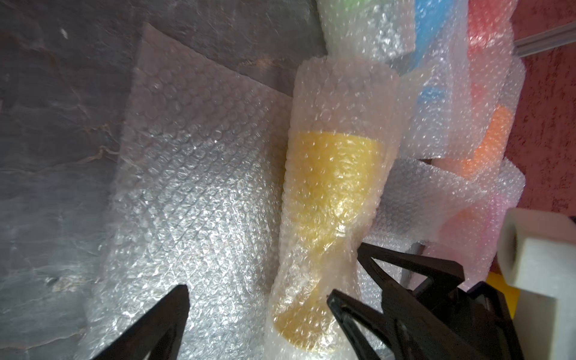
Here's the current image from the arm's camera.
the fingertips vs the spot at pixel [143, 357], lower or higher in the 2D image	higher
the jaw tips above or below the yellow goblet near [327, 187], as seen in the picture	below
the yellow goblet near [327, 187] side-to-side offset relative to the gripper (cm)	right 3.4
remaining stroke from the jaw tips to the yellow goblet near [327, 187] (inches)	3.2
